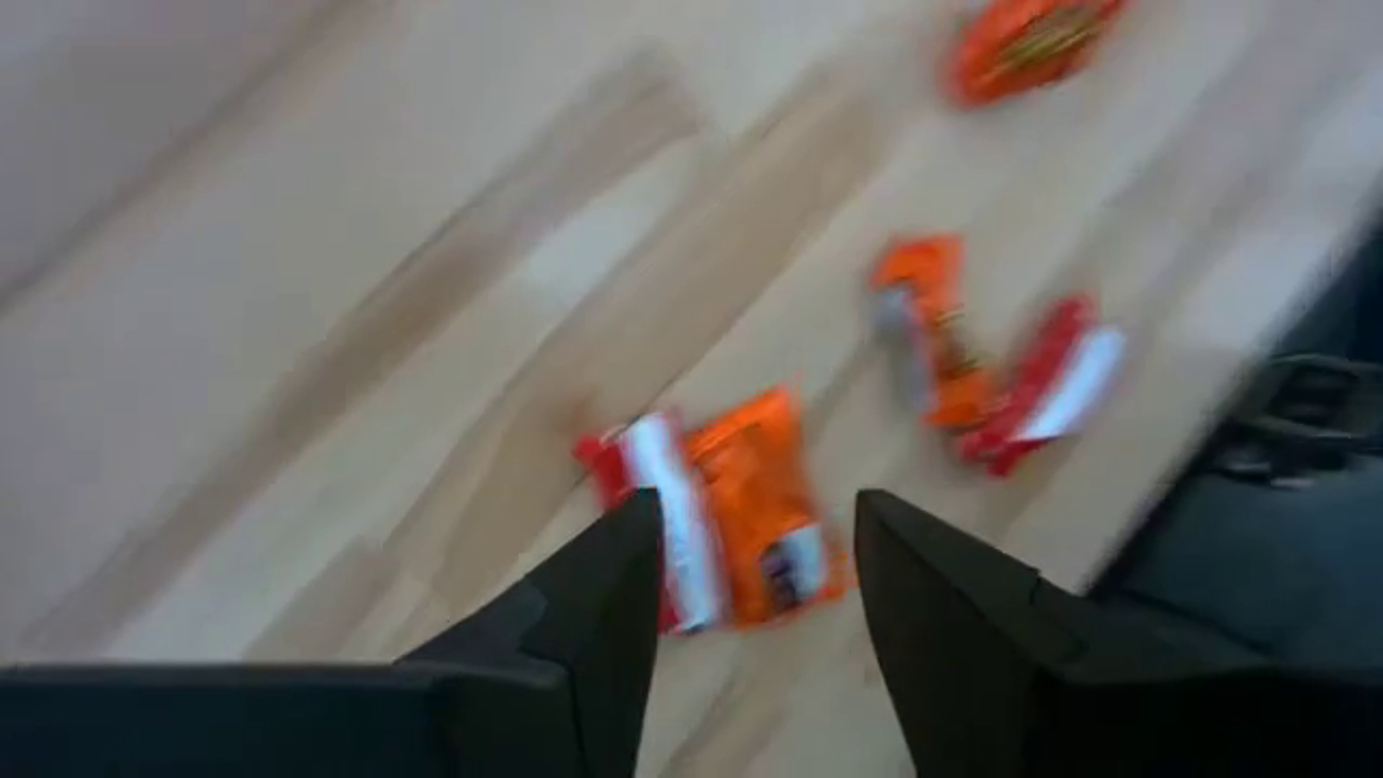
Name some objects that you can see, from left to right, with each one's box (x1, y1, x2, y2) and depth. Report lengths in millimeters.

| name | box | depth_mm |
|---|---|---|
| red and white packet | [575, 411, 726, 633] | 219 |
| orange candy wrapper | [685, 389, 847, 627] | 242 |
| orange candy wrapper | [871, 233, 994, 428] | 246 |
| orange candy wrapper | [946, 0, 1126, 106] | 240 |
| red and white packet | [957, 294, 1126, 478] | 278 |

